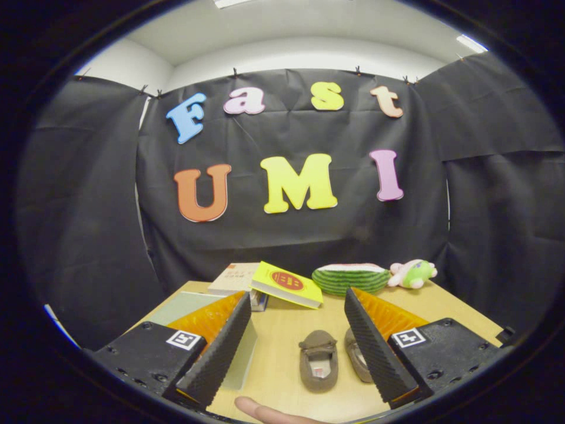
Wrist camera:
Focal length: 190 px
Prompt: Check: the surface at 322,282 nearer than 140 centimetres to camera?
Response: Yes

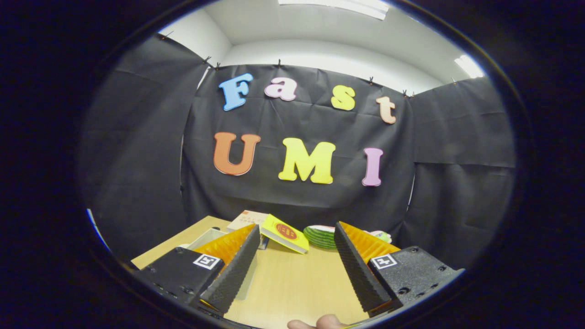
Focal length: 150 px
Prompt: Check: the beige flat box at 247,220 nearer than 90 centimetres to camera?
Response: Yes

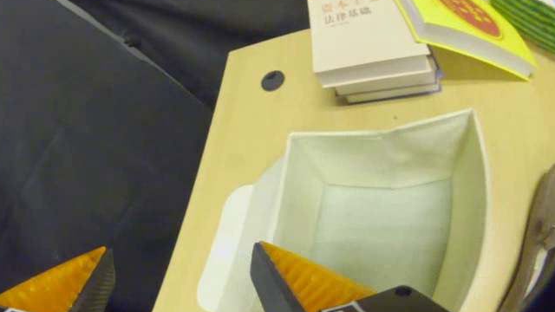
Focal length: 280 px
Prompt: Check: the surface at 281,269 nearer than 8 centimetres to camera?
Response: No

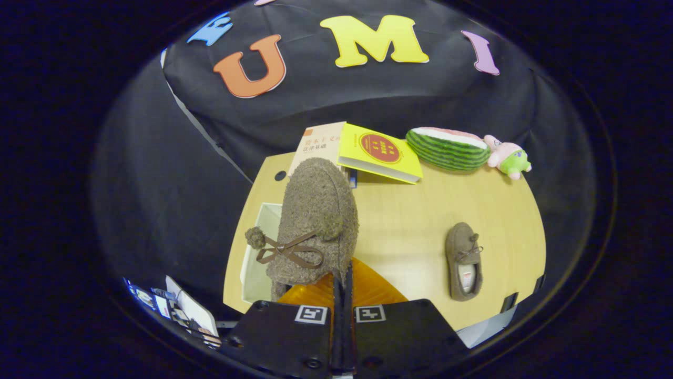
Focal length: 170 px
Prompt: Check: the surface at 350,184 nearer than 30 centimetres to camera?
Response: No

